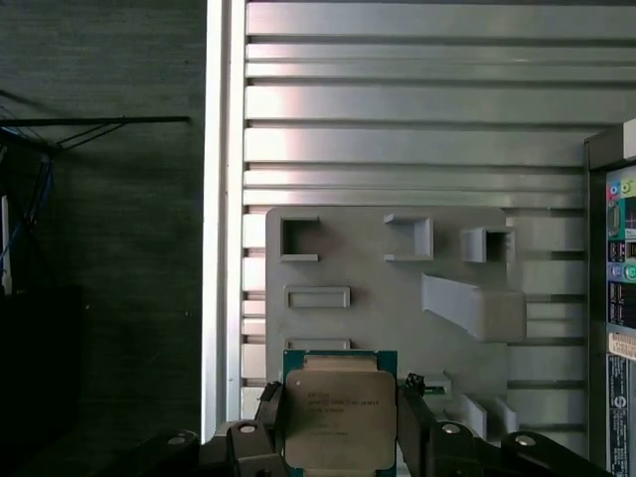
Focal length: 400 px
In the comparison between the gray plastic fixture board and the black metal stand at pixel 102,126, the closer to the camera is the gray plastic fixture board.
